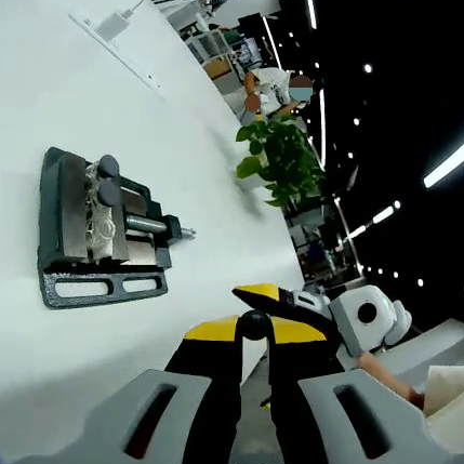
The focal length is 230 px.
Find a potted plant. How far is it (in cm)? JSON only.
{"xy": [282, 160], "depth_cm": 71.7}
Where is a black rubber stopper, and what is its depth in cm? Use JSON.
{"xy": [107, 168], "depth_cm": 13.8}
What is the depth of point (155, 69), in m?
0.413
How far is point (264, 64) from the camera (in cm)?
504.9
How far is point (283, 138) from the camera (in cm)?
71.7
